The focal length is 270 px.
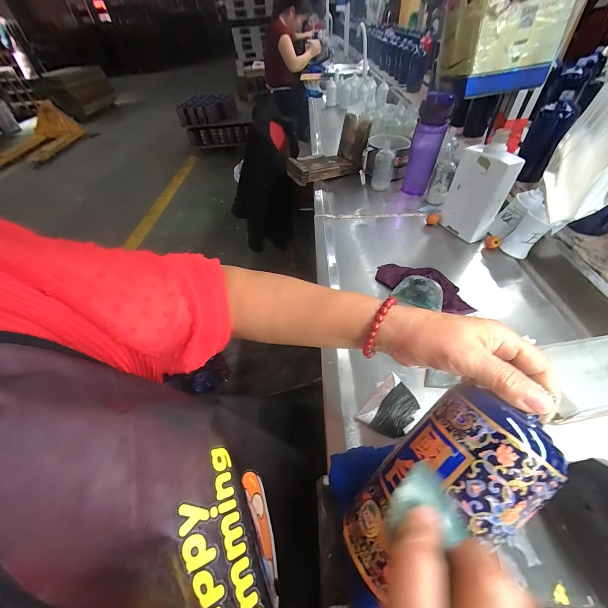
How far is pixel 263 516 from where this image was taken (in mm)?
287

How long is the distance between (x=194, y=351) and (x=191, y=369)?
0.02 meters

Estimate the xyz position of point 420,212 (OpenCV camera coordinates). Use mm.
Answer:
(314, -246, 720)

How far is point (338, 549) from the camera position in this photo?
0.864 feet

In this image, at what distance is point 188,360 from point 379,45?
286.3cm

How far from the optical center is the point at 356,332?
24.7 cm

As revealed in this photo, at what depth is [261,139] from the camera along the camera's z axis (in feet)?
3.66

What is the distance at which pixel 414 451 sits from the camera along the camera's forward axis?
0.20 m

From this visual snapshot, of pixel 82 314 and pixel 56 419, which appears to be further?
pixel 82 314

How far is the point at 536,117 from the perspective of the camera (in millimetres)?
675

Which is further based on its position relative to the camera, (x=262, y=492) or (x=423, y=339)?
(x=262, y=492)

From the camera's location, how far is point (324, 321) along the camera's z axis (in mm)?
261

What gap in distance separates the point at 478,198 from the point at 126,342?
652mm

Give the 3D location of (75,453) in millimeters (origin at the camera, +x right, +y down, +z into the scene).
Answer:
(-122, 80, 143)

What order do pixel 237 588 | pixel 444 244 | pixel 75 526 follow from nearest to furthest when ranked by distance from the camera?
pixel 75 526 < pixel 237 588 < pixel 444 244

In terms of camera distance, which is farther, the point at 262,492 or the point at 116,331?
the point at 262,492

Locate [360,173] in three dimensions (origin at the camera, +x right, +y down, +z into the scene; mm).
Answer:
(183, -421, 863)

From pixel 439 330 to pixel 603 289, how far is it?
0.47 meters

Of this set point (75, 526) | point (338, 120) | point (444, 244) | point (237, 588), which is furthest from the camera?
point (338, 120)

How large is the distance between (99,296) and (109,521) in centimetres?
13.7

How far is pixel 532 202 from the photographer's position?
553mm

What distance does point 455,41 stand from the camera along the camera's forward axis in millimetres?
449

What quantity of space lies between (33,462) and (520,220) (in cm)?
79.1
